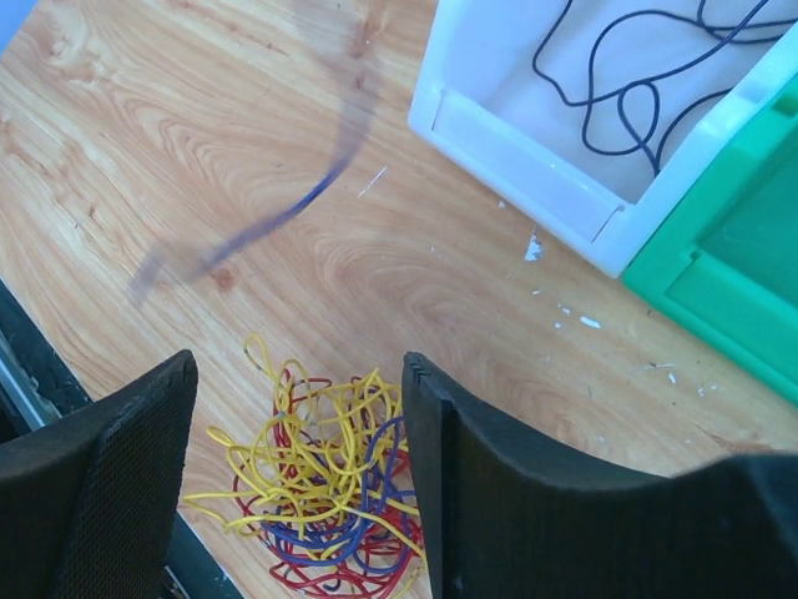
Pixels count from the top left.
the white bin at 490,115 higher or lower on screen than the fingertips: Higher.
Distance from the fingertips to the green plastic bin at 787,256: 205 millimeters.
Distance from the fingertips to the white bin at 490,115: 150 millimeters.
